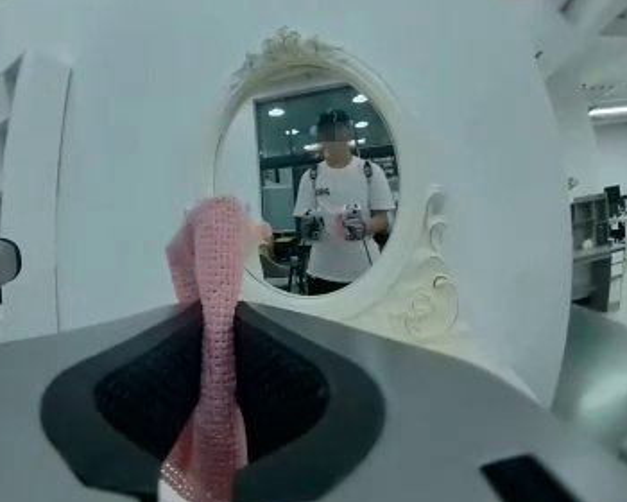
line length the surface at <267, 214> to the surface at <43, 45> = 67.1 in.
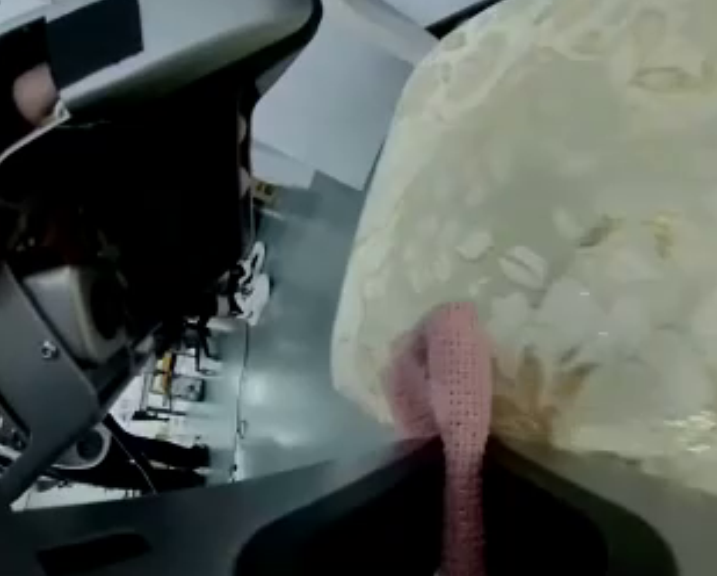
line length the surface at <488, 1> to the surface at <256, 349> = 73.0 in.
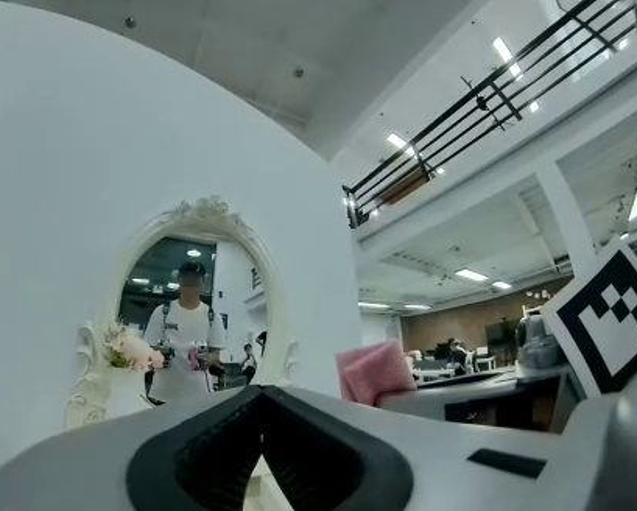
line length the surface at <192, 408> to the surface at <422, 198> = 119.7 in.
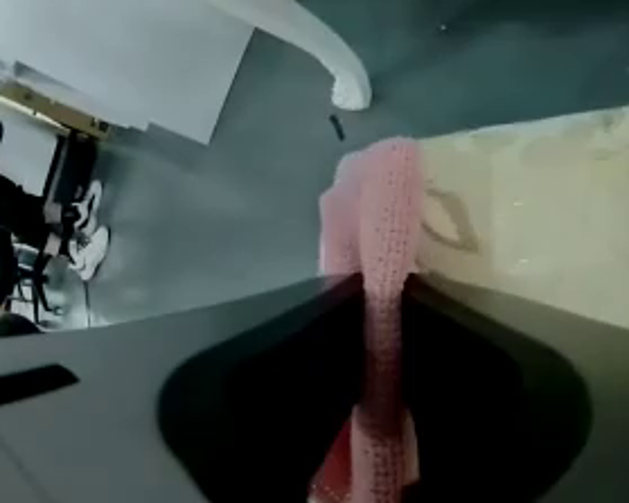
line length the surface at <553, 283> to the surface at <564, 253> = 0.4 in.
